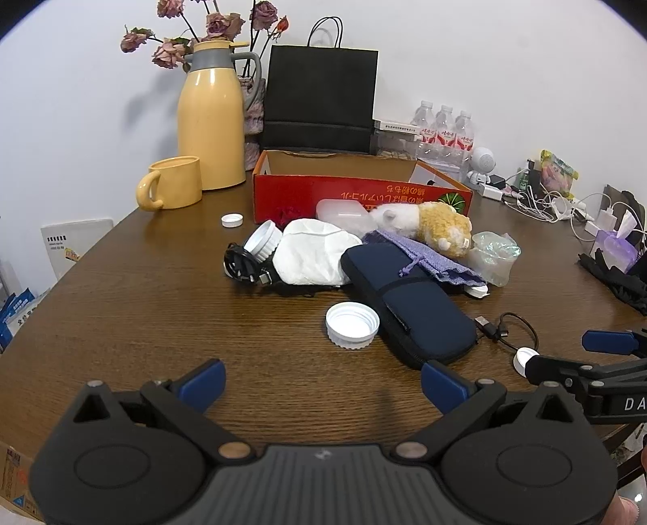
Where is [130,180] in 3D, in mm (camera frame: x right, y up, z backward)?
(-606, 349, -748)

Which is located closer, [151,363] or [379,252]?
[151,363]

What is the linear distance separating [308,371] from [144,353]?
12.9 cm

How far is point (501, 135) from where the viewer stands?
721mm

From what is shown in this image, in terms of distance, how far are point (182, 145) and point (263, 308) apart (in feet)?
1.421

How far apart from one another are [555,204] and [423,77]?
0.540 m

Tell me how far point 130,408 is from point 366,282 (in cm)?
20.3

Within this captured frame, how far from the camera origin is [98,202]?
77.1 cm

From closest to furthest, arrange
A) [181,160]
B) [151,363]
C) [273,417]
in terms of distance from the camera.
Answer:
1. [273,417]
2. [151,363]
3. [181,160]

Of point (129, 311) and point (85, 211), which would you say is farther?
point (85, 211)

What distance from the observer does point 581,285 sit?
350 mm

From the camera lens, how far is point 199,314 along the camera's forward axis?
0.803 feet

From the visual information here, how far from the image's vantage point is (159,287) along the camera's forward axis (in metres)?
0.271

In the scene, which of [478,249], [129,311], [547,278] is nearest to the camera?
[129,311]

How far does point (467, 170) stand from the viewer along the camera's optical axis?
2.501 ft

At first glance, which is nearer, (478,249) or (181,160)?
(478,249)

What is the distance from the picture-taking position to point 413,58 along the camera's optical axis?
0.606 meters

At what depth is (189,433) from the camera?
0.063 metres

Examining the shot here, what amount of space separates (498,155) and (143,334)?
39.34 inches

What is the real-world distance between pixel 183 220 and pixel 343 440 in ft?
1.279

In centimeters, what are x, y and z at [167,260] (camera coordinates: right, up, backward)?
(-18.3, 3.6, -31.5)

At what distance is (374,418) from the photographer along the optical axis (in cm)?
17.6

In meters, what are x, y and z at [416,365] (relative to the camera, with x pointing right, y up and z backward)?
(0.067, -0.053, -0.206)
